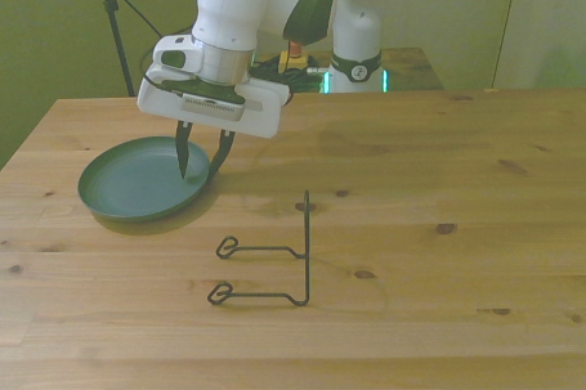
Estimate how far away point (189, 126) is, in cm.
71.7
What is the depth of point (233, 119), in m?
0.705
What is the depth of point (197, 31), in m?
0.641
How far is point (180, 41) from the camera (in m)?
0.672
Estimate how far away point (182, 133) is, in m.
0.721
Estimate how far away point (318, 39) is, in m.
0.708
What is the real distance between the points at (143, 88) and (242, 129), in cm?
14.6
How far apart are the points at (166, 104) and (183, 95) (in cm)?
2.7
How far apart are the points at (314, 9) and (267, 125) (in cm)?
17.2
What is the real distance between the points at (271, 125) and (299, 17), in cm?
15.4
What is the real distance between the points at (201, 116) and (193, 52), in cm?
10.1
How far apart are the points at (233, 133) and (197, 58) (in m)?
0.131
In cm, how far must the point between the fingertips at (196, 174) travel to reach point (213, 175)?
2.9
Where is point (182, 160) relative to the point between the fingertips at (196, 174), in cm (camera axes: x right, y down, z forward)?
-1.7, -2.3, -2.4
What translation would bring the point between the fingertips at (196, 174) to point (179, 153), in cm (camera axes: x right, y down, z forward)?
-2.0, -3.3, -2.9
